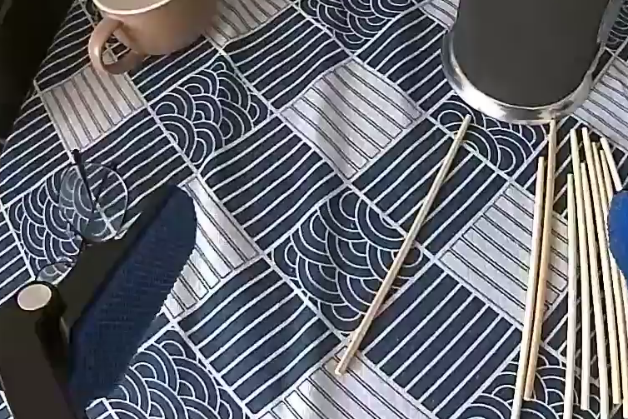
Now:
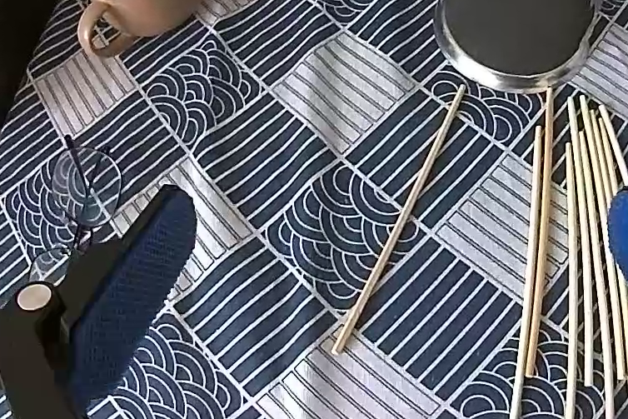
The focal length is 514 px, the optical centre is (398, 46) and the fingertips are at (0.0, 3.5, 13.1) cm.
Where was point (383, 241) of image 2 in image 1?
[388, 265]
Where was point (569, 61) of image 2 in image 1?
[572, 94]
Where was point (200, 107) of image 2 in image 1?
[208, 127]
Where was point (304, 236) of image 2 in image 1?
[310, 258]
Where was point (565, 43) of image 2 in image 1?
[570, 77]
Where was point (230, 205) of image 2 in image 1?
[236, 226]
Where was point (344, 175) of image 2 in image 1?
[350, 200]
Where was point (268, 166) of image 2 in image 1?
[275, 188]
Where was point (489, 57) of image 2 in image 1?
[494, 88]
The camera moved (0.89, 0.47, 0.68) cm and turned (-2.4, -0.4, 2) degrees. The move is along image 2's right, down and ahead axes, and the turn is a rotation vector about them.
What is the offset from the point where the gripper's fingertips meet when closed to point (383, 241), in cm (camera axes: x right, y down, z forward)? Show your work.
Match in image 1: (388, 265)
Lens distortion: noticeable, but triangulation still works here
Corrected for the turn = (388, 265) rotated by (2.4, 0.4, -2) degrees = (399, 240)
Disparity in x = 399 - 383 = 16 px
Pixels from centre = 399 - 398 = 1 px
Depth = (focal length * move right - pixels from centre * move ahead) / disparity = (514 * 0.89 - 1 * 0.68) / 16 = (457.46 - 0.68) / 16 = 456.78 / 16 = 28.5 cm
Right of the camera ≈ -0.8 cm
Down from the camera ≈ 11.3 cm
From the fingertips = (right, down, depth) - fingertips = (-0.8, 11.3, 28.5) - (0.0, 3.5, 13.1) = (-0.8, 7.8, 15.4) cm
Between the fingers? no
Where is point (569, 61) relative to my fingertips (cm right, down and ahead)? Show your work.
Match in image 1: (572, 94)
Lens distortion: small
Corrected for the turn = (572, 94) rotated by (2.4, 0.4, -2) degrees = (577, 66)
Disparity in x = 577 - 569 = 8 px, too small to triangulate
Depth ≈ 35.4 cm
Right of the camera ≈ 12.3 cm
Down from the camera ≈ 1.0 cm
From the fingertips = (right, down, depth) - fingertips = (12.3, 1.0, 35.4) - (0.0, 3.5, 13.1) = (12.3, -2.5, 22.3) cm
Between the fingers? no
